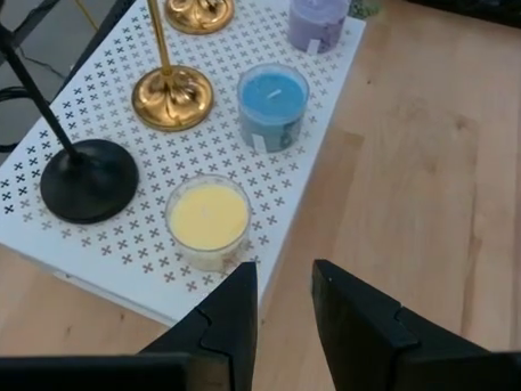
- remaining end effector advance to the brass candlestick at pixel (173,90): 20.8 cm
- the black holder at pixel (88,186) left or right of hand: left
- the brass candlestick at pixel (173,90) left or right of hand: left
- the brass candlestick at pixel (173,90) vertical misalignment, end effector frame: up by 4.4 cm
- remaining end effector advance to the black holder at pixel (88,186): 14.2 cm
